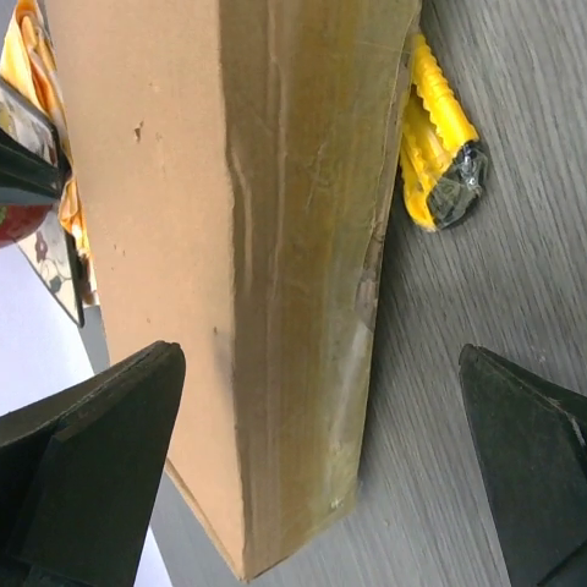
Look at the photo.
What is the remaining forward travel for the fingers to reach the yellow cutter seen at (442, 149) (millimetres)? 50
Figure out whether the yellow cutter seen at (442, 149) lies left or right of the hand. right
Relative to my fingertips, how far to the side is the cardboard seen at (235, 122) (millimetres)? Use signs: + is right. -21
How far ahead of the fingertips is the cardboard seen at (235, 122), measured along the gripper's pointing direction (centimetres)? 2.9
